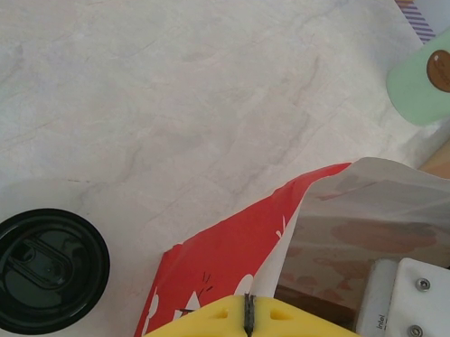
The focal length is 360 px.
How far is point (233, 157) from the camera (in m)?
0.389
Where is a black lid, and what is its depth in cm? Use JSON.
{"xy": [39, 269], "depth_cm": 27.0}
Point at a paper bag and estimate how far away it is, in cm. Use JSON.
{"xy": [372, 209], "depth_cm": 18.3}
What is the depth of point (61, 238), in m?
0.278
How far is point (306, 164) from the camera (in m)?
0.427
